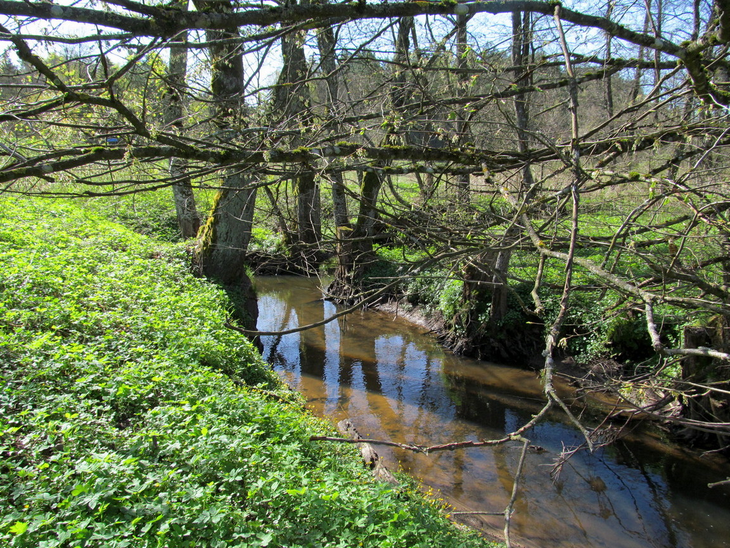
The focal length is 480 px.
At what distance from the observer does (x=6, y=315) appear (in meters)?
4.97

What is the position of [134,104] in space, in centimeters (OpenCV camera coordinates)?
(-275, -201, 576)

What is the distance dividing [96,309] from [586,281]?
21.8 feet

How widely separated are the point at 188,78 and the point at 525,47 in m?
5.50

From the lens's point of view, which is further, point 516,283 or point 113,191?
point 516,283

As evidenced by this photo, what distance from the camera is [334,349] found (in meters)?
11.1

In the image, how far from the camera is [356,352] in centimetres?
1087

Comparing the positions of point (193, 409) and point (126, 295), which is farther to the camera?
point (126, 295)

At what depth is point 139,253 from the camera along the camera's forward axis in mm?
10359

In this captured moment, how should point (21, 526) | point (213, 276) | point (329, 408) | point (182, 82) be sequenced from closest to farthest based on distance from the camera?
point (21, 526)
point (182, 82)
point (329, 408)
point (213, 276)

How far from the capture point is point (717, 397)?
6012mm

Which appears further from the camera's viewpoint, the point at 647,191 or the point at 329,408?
the point at 329,408

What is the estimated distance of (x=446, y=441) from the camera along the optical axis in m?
7.23

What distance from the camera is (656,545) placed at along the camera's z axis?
5.16 metres

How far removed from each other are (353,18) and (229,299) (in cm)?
731

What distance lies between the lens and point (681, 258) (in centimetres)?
507

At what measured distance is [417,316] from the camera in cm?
1259

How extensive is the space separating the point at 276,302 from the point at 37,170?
12.0 m

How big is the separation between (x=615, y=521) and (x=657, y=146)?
4243mm

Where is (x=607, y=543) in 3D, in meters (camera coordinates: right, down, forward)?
(2.60, 2.88, 5.20)

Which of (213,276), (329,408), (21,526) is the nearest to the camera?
(21,526)

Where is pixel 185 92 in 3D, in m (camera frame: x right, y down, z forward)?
(-1.59, -1.61, 4.30)

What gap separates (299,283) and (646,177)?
1388cm
